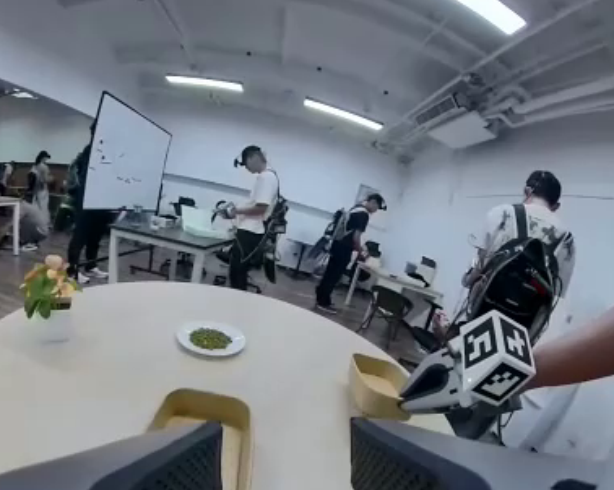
In this image, the depth of the spot at (320,72) is roughly 3.5 m.
Depth comparison of the spot at (489,146) and the spot at (385,221): the farther is the spot at (385,221).
Seen from the camera, of the spot at (351,128) and the spot at (82,304) the further one is the spot at (351,128).
Taking depth into account, the spot at (82,304) and the spot at (385,221) are 5.1 m apart.
As the crow flies, the spot at (351,128) to the spot at (489,146) is 2.5 m.
Of the spot at (330,109) and the spot at (398,237), the more distant from the viewpoint is the spot at (398,237).
The Euclidean distance from the spot at (320,72) to the spot at (330,109) measures 0.6 m.
